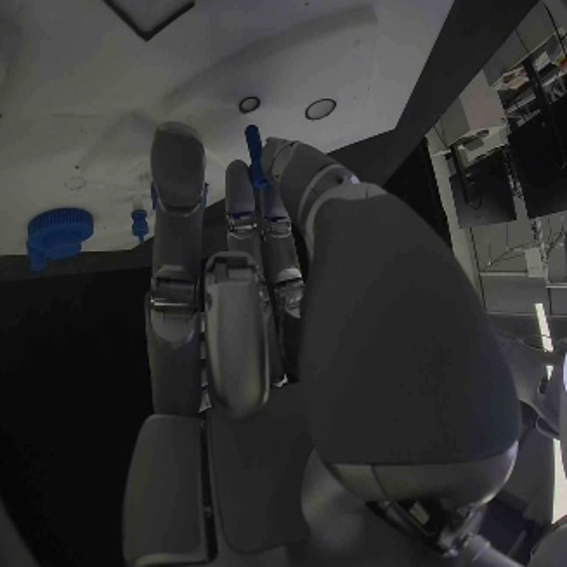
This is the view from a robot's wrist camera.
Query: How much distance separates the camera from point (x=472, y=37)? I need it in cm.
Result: The camera is 8.4 centimetres from point (x=472, y=37).
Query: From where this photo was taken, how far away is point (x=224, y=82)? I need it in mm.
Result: I'd say 92 millimetres.
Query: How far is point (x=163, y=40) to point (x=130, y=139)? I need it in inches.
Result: The distance is about 2.3 inches.
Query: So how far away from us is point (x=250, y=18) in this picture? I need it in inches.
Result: About 2.6 inches from the camera.
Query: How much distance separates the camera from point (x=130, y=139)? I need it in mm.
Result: The depth is 108 millimetres.
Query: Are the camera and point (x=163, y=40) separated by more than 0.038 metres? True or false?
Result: True.
